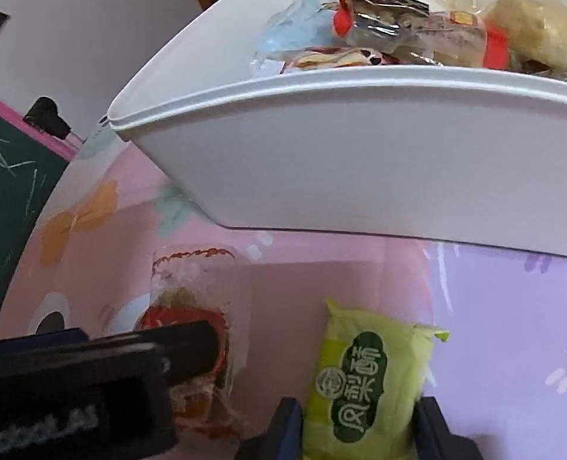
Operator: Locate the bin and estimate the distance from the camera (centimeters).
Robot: (415, 168), 10.9 centimeters
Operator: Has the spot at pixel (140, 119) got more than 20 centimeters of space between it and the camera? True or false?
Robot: false
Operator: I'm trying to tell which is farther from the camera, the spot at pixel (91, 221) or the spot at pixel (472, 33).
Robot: The spot at pixel (91, 221) is farther.
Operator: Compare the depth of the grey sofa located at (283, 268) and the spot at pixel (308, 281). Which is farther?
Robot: I can't find the grey sofa in this picture.
